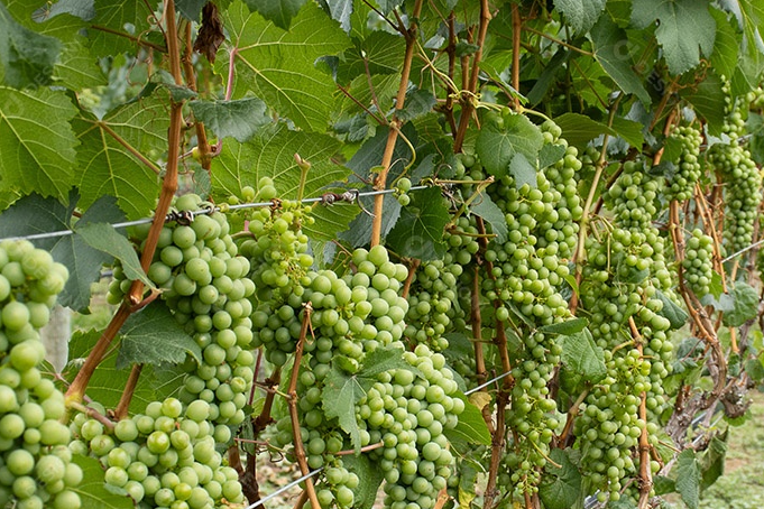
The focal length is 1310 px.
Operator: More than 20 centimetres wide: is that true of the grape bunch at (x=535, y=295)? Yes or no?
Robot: no
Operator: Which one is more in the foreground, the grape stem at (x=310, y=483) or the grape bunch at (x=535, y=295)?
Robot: grape stem
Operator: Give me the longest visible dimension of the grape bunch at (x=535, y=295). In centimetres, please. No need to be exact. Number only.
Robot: 37
